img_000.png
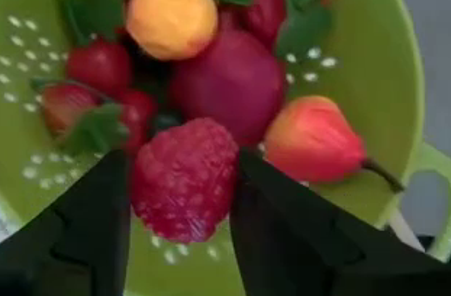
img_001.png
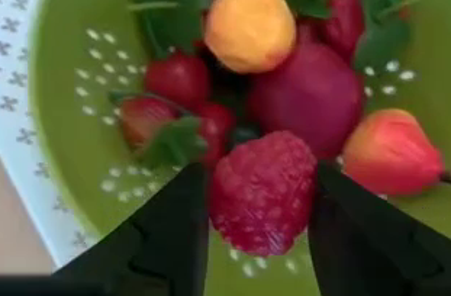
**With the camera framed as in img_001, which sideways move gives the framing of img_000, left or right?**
right

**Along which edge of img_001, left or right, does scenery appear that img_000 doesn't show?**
left

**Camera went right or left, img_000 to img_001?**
left

